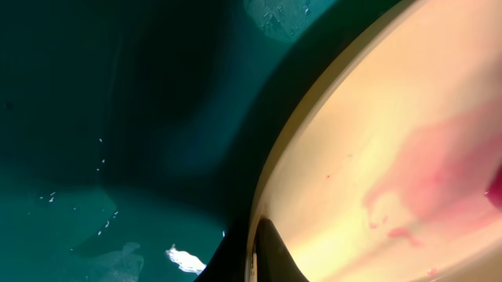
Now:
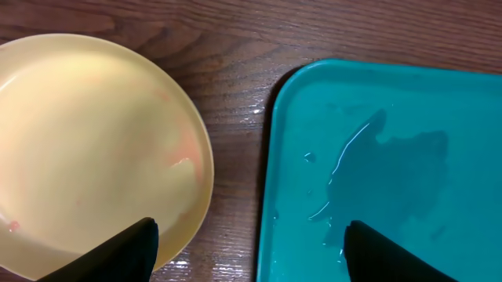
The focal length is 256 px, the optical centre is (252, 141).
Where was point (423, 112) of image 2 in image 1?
out of view
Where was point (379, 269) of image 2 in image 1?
on the gripper
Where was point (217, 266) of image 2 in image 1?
out of view
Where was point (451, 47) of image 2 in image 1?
out of view
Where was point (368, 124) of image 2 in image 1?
out of view
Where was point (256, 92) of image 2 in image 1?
out of view
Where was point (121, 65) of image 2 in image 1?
out of view
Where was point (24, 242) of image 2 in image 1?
out of view
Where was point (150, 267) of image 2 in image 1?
on the gripper
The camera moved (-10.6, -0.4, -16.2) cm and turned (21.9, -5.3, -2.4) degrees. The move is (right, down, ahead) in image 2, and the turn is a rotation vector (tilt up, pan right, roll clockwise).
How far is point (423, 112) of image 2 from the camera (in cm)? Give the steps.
In image 1: out of view, so can't triangulate
Depth ≈ 23.2 cm
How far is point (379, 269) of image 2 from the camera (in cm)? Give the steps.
In image 1: it moves with the camera, so can't triangulate
Depth ≈ 7.3 cm
